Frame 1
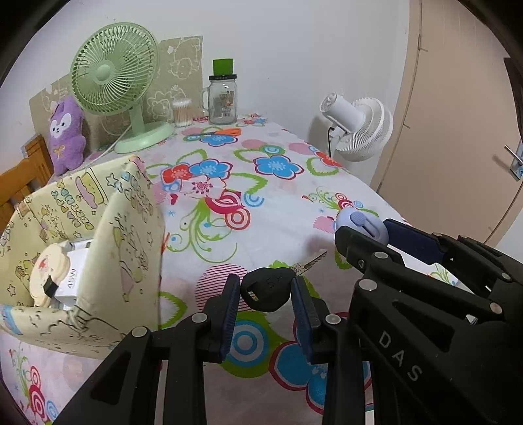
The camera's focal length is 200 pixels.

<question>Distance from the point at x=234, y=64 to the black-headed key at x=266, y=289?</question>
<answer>around 66.3 cm</answer>
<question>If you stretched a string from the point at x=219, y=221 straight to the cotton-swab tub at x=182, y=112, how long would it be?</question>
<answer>around 41.9 cm</answer>
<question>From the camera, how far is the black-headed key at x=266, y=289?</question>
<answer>around 11.7 cm</answer>
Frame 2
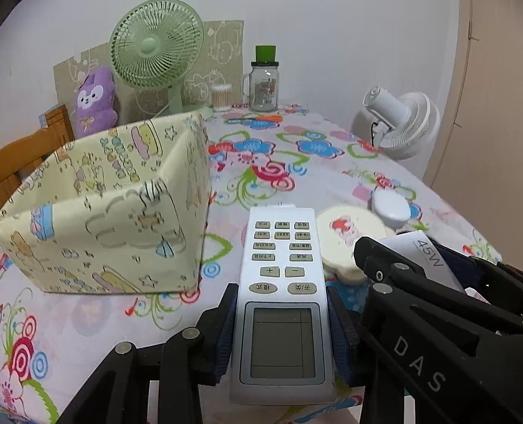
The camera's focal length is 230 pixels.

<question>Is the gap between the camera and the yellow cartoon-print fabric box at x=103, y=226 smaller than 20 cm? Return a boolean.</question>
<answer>true</answer>
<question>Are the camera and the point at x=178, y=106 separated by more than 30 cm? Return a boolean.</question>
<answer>true</answer>
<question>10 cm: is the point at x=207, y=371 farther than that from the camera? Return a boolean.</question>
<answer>false</answer>
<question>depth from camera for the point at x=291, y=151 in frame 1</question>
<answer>around 36.9 cm</answer>
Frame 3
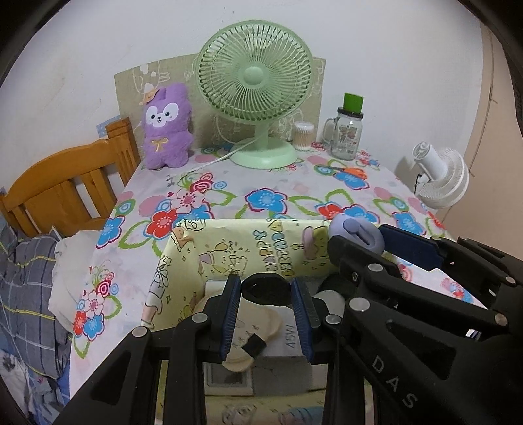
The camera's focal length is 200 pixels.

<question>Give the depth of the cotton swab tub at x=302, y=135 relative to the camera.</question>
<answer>around 50.2 cm</answer>
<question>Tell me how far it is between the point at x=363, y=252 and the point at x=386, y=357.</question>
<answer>around 6.4 cm</answer>
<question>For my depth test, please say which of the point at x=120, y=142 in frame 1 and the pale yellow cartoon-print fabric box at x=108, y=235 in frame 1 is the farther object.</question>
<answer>the point at x=120, y=142 in frame 1</answer>
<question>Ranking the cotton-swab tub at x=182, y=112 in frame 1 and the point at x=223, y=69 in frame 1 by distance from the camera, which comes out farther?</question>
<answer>the cotton-swab tub at x=182, y=112 in frame 1</answer>
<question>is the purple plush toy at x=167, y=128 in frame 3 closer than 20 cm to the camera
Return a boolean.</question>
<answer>false</answer>
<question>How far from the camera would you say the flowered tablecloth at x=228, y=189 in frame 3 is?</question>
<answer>around 37.8 cm</answer>
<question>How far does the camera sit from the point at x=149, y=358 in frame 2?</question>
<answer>around 6.3 cm</answer>
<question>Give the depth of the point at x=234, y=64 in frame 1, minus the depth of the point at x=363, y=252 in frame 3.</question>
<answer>37.9 cm</answer>
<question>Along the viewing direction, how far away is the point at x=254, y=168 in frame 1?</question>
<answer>around 31.4 cm</answer>
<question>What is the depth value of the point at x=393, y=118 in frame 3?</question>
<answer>around 55.9 cm</answer>
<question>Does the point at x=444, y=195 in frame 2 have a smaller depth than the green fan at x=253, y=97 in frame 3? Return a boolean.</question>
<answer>false</answer>
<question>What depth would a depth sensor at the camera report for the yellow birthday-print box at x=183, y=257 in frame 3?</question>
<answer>around 16.6 cm</answer>
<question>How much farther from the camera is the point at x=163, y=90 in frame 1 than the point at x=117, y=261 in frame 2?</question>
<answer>30.5 cm</answer>
